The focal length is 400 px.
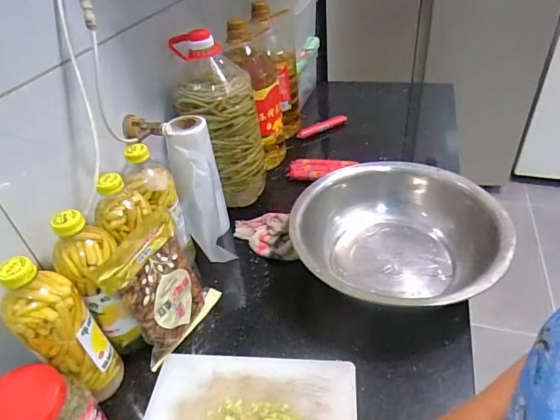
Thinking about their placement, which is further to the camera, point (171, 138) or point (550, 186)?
point (550, 186)

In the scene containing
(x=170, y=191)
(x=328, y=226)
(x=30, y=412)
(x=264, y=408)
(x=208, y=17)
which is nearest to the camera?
(x=30, y=412)

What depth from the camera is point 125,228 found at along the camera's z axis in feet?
2.013

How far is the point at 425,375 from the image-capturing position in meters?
0.599

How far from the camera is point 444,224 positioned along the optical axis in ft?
2.407

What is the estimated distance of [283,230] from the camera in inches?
31.93

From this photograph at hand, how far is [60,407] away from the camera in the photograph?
48.7 cm

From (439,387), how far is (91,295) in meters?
0.511

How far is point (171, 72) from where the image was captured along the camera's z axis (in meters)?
0.832

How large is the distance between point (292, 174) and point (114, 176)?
0.513 meters

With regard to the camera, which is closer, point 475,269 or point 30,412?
point 30,412

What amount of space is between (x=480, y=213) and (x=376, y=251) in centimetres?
20.0

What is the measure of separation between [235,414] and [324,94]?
1.152m

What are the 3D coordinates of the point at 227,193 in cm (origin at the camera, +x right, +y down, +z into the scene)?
(-11.8, -3.8, 90.4)

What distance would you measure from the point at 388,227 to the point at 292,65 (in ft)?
1.841

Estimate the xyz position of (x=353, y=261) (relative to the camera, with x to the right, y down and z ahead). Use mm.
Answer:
(143, 100, 781)

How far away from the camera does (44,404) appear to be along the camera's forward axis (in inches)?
18.87

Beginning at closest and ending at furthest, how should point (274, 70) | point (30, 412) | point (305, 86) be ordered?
point (30, 412) < point (274, 70) < point (305, 86)

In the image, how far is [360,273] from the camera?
758 millimetres

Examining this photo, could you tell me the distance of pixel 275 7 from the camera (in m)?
1.121

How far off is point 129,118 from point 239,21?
1.202 ft

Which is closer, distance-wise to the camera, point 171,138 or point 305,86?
point 171,138

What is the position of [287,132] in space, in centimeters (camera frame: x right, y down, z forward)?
(2.4, -23.7, 123.2)
